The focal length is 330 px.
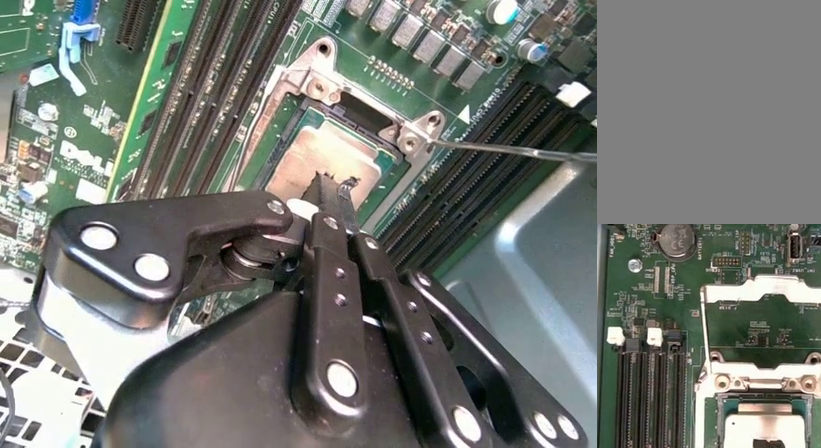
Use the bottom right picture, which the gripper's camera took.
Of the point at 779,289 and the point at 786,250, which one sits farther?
the point at 786,250

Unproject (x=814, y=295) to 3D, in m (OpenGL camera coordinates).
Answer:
(0.043, 0.017, -0.130)

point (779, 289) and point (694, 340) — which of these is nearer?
point (779, 289)

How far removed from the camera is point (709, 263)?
7.35 inches

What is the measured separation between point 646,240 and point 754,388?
0.103 metres

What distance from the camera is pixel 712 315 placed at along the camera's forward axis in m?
0.186

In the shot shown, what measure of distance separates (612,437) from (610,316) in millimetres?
66

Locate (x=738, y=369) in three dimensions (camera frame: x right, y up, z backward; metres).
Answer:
(0.016, -0.017, -0.175)

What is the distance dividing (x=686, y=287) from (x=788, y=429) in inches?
3.73

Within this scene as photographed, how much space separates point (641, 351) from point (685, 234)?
2.68 inches

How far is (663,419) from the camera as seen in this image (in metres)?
0.186

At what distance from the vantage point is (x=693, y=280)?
0.616 ft

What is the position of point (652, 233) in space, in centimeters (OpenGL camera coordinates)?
(-3.1, 5.7, -18.5)

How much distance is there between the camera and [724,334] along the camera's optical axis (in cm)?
18.5

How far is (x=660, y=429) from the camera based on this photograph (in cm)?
18.6

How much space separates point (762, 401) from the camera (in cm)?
17.6

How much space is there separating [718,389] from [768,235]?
0.091 metres

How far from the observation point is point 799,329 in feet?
0.592

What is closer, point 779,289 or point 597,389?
point 779,289

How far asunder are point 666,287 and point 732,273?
0.038 m

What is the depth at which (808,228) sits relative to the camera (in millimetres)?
180
